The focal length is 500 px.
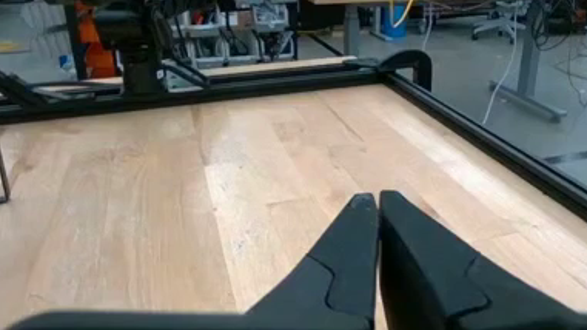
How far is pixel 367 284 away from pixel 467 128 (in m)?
0.55

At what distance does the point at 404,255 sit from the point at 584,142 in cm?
284.6

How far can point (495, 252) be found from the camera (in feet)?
1.28

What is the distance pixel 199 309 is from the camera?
1.145 ft

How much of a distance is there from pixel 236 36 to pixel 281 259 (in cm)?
215.8

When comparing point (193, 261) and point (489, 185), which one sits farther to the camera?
point (489, 185)

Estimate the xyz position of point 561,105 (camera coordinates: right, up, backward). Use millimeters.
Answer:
(1673, 369, -2977)

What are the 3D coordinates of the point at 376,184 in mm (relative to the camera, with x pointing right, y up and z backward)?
(83, -18, -494)

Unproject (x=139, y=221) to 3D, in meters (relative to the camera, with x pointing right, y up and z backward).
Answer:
(-0.136, -0.049, -0.454)

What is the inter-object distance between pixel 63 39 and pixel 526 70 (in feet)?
8.78

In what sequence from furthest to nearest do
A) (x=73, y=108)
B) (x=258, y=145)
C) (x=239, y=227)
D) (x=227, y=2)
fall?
(x=227, y=2)
(x=73, y=108)
(x=258, y=145)
(x=239, y=227)

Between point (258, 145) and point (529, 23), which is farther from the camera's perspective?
point (529, 23)

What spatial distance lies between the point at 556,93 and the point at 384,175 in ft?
10.41

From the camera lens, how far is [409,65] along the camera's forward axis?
0.78 meters

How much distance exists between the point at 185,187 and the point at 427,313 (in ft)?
1.49

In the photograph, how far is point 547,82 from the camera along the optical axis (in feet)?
11.05

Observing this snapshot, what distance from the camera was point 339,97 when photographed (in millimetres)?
736

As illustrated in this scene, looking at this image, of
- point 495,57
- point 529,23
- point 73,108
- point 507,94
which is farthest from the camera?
point 495,57

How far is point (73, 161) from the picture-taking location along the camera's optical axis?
0.57m

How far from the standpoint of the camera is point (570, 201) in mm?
431

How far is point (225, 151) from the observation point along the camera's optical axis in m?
0.58

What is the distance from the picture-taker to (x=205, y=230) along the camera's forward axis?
1.430 ft

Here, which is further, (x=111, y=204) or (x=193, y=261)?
(x=111, y=204)
